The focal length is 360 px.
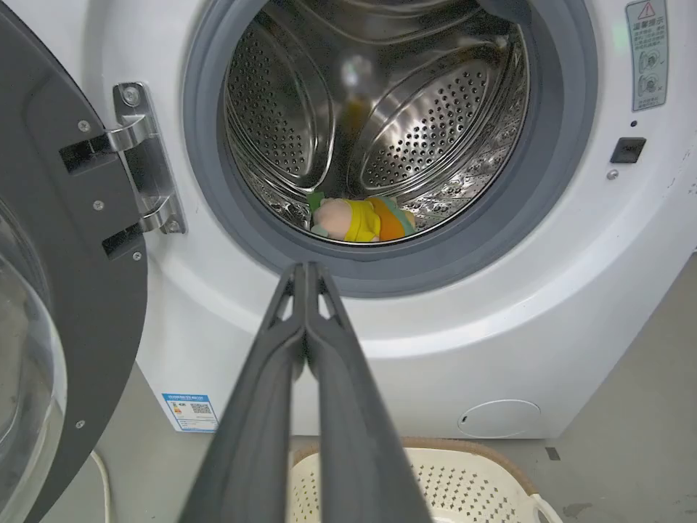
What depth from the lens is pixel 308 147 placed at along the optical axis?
27.26 inches

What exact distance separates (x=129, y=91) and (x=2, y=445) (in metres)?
0.29

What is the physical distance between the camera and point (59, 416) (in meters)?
0.20

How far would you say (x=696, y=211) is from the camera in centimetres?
32.6

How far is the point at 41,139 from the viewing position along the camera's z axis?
202 millimetres

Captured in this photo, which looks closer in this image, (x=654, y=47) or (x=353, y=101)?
(x=654, y=47)

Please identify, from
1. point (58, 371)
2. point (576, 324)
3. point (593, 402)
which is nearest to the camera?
point (58, 371)

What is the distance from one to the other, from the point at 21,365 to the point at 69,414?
0.08 meters

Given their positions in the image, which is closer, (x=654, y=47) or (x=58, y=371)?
(x=58, y=371)

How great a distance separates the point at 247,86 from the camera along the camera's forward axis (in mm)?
618

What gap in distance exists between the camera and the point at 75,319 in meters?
0.25

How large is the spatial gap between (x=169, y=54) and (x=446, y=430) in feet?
1.92

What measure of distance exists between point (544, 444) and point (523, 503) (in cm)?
23.0

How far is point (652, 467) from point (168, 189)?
789mm

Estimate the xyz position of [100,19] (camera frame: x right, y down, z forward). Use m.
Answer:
(-0.178, -0.174, 0.228)

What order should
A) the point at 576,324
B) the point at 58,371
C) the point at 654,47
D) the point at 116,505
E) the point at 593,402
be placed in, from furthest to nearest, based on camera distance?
the point at 593,402, the point at 116,505, the point at 576,324, the point at 654,47, the point at 58,371

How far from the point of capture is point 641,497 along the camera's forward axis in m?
0.54

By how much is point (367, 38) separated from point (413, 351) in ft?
1.65

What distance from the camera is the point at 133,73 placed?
0.26m

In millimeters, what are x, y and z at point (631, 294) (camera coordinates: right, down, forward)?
(289, 34, 385)

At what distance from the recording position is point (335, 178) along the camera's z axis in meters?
0.73

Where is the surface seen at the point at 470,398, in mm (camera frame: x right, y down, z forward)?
(162, 185, 499)
